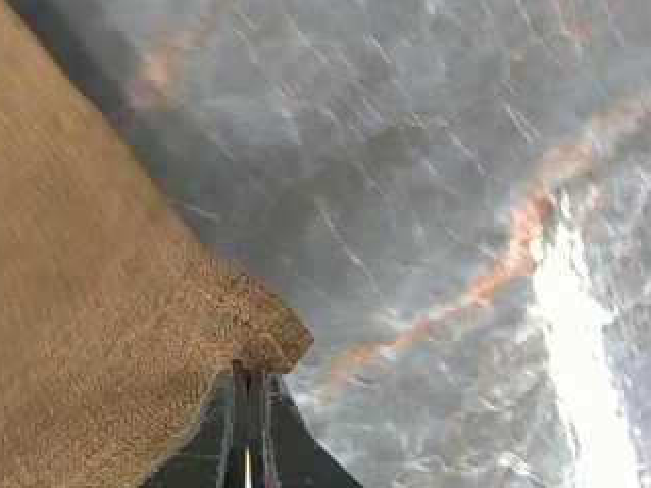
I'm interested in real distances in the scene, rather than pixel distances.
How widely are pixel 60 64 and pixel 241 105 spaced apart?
0.06 m

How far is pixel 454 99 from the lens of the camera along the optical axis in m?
0.22

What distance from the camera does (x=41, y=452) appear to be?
228mm

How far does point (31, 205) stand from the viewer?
0.23 meters

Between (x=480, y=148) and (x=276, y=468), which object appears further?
(x=480, y=148)

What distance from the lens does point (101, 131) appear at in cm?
22.7

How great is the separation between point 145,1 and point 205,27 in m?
0.02

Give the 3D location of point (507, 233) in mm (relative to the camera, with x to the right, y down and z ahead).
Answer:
(49, -3, 221)

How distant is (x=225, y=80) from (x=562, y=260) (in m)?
0.10

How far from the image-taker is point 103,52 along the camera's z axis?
233mm

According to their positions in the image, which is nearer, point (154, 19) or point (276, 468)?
point (276, 468)

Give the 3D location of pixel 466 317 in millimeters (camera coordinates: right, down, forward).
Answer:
(39, 21, 226)

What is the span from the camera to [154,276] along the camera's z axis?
22.3 cm

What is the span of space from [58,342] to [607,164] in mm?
159

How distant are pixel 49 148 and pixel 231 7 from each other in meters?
0.07

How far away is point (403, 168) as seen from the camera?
0.731ft

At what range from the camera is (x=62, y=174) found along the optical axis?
0.23 meters

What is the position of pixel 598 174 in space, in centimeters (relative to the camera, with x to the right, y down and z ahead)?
(7.1, -1.8, 21.4)

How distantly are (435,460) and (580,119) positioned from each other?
0.10 m

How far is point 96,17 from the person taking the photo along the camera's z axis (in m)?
0.23

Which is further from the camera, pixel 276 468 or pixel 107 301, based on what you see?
pixel 107 301
